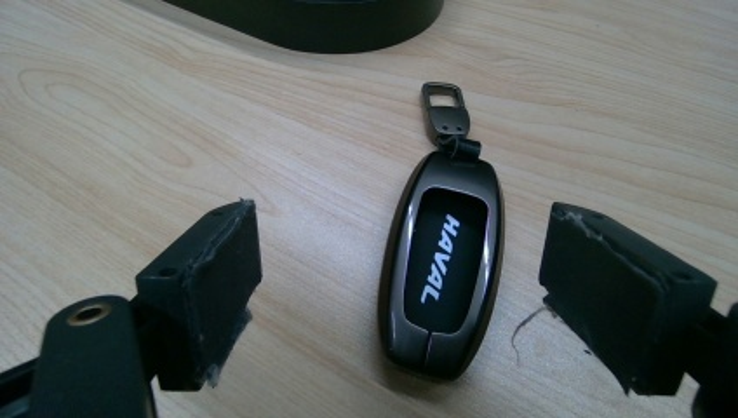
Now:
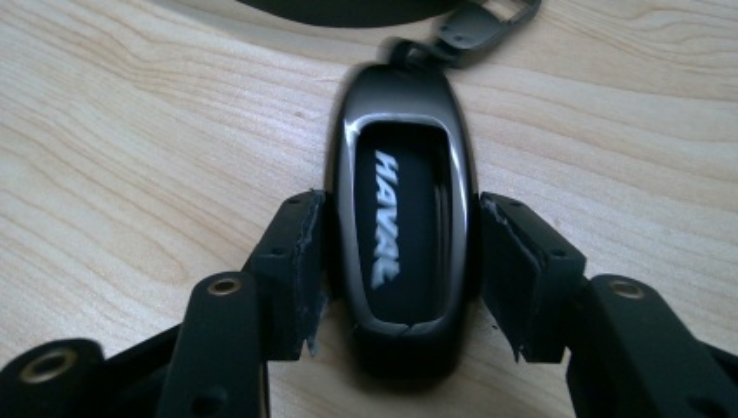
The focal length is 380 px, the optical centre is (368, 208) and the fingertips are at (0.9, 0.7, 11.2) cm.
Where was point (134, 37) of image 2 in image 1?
[184, 48]
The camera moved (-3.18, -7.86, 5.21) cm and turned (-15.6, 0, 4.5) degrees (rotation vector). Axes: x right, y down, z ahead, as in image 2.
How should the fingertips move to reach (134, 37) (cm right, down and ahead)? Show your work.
Same point in image 1: (184, 48)
Lens distortion: small
Corrected for the turn = (184, 48) rotated by (15.6, 0, -4.5) degrees = (134, -74)
Disparity in y = -74 - 37 = -111 px
Pixels from centre = -74 - 208 = -282 px
Depth = (focal length · move down - pixels from centre · move ahead) / disparity = (380 · (-7.86) - (-282) · 5.21) / (-111) = (-2986.8 - (-1469.22)) / (-111) = -1517.58 / (-111) = 13.7 cm
Right of the camera = (x - centre x) · depth / focal length = (134 - 368) · 13.7 / 380 = -8.4 cm
Down from the camera = (y - centre y) · depth / focal length = (37 - 208) · 13.7 / 380 = -6.2 cm
From the fingertips = (right, down, depth) - fingertips = (-8.4, -6.2, 13.7) - (0.9, 0.7, 11.2) = (-9.3, -6.9, 2.5) cm
Between the fingers? no
